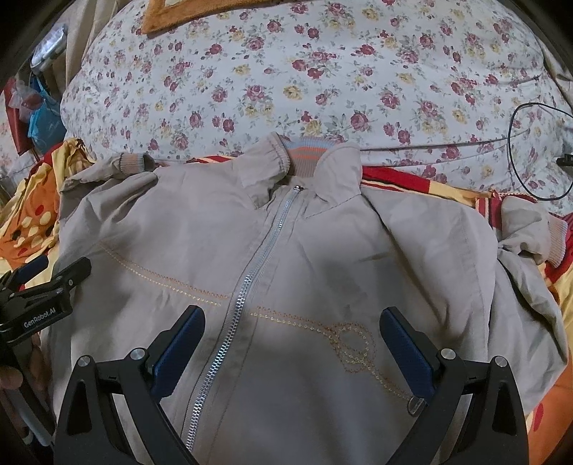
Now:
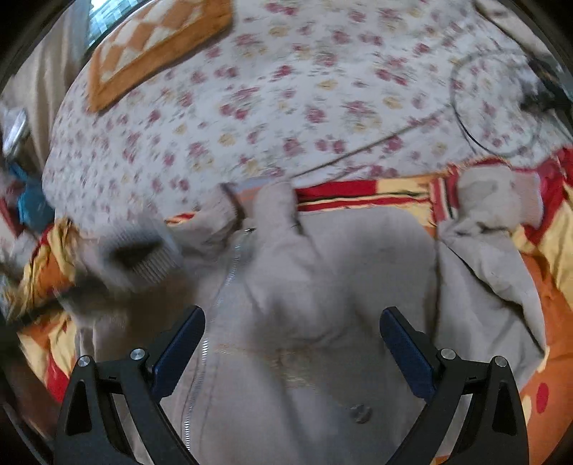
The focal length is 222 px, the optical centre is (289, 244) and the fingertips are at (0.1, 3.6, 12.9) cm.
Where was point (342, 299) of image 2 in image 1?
[403, 279]
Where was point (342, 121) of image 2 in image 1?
[413, 115]
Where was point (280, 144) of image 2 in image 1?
[349, 114]
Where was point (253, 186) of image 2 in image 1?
[313, 145]
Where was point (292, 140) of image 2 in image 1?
[361, 115]
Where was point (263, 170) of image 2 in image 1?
[323, 134]
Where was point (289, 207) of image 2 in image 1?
[357, 175]
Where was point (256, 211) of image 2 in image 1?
[318, 169]
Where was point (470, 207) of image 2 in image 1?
[514, 229]
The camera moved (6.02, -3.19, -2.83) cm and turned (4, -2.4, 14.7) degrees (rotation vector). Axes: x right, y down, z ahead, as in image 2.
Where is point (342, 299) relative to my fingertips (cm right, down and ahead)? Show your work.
Same point in image 1: (403, 279)
Lens distortion: too large to triangulate
Estimated depth ≈ 18.3 cm
Right of the camera ≈ 4.5 cm
Down from the camera ≈ 4.7 cm
From the fingertips = (right, down, depth) - fingertips = (4.5, 4.7, 18.3) - (0.1, 3.6, 12.9) = (4.4, 1.1, 5.4) cm
Between the fingers? no
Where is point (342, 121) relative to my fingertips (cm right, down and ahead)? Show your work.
Same point in image 1: (413, 115)
Lens distortion: too large to triangulate
Estimated depth ≈ 27.4 cm
Right of the camera ≈ 7.4 cm
Down from the camera ≈ -17.7 cm
From the fingertips = (right, down, depth) - fingertips = (7.4, -17.7, 27.4) - (0.1, 3.6, 12.9) = (7.3, -21.3, 14.5) cm
Between the fingers? no
